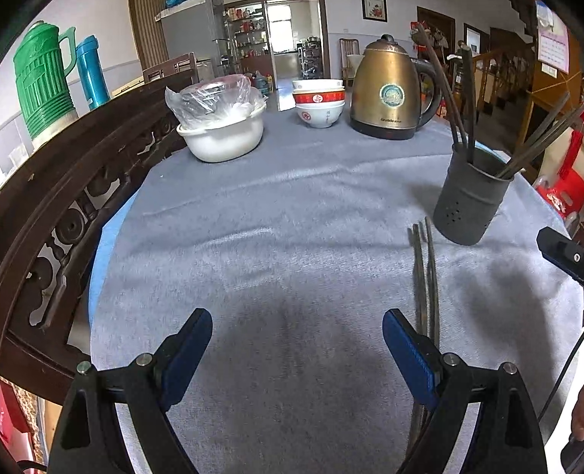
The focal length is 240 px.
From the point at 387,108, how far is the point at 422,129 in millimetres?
169

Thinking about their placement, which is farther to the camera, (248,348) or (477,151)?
(477,151)

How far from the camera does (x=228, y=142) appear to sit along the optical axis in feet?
1.272

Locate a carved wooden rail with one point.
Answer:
(67, 199)

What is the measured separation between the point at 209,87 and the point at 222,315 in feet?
1.174

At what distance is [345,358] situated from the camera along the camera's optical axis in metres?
0.166

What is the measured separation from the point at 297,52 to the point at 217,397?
5.282 meters

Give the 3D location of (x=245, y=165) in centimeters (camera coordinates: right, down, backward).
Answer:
(-8.1, -12.6, -39.5)

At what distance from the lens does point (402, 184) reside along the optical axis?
31.7 centimetres

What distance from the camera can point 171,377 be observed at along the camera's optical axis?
0.063 meters

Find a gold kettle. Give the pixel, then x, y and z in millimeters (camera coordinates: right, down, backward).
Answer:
[389,96], at (190, -278, -372)

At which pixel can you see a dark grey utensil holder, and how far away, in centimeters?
[469,199], 19.0 centimeters

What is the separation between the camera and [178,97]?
332 millimetres

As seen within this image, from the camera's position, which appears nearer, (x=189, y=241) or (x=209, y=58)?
(x=189, y=241)

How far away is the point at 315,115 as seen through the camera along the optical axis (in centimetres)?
45.7

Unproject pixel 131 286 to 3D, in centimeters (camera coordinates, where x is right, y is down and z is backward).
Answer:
(-19.6, 5.8, -23.2)

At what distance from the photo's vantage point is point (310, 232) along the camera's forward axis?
26.5cm

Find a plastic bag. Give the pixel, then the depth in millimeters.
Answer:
(210, 105), 334 millimeters

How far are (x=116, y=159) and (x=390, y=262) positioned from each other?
52.0 centimetres

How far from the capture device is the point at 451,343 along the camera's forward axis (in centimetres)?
15.6

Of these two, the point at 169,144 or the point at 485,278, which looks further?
the point at 169,144
